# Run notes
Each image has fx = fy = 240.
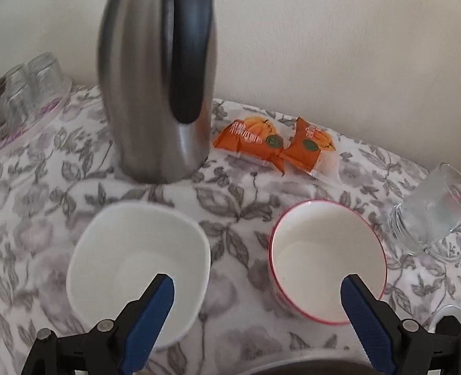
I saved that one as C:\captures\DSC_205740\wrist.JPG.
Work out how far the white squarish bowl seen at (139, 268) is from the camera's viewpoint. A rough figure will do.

21cm.

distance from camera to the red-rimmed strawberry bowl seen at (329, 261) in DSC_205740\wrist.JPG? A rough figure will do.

23cm.

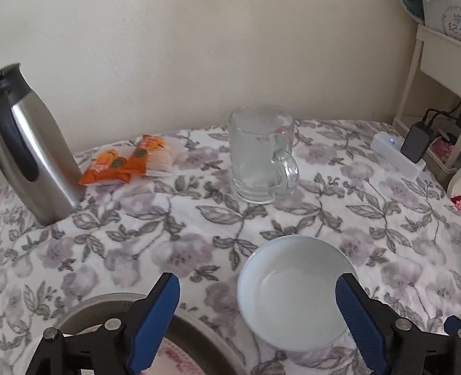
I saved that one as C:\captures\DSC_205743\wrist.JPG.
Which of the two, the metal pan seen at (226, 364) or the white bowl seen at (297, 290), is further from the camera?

The white bowl.

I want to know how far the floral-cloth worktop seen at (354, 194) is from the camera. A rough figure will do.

33cm.

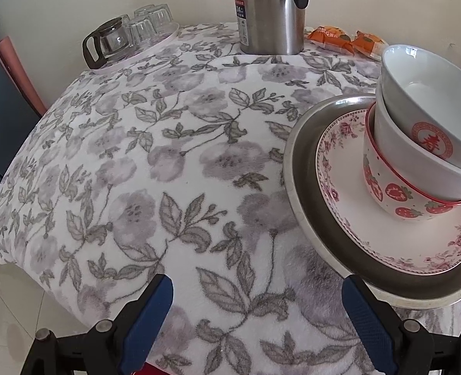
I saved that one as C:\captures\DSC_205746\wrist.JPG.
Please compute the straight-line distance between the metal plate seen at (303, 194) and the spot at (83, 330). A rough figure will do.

27cm.

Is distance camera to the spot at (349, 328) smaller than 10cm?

No.

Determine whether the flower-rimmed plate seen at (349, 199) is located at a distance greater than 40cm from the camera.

No.

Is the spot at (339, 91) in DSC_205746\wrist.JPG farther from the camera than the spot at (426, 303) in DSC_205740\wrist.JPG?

Yes.

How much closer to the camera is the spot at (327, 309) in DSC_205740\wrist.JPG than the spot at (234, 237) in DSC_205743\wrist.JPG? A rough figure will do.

9cm.

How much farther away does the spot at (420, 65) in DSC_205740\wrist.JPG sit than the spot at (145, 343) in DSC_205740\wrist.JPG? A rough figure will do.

21cm.

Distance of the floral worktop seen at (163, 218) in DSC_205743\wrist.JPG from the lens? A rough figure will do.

32cm.

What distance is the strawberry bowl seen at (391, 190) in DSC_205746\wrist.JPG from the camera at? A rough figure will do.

14cm.

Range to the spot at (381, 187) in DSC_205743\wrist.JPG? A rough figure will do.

34cm.

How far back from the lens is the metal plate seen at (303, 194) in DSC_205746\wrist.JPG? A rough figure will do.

18cm.

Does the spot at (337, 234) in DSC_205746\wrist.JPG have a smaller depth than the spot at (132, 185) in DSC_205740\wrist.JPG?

Yes.

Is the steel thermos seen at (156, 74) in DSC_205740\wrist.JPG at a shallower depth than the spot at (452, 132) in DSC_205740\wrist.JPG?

Yes.

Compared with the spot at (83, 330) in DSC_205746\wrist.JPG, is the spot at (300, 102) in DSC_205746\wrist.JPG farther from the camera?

Yes.

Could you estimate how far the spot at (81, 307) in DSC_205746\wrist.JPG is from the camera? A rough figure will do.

21cm.

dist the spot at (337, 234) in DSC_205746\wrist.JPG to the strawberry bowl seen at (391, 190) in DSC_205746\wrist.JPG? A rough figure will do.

5cm.

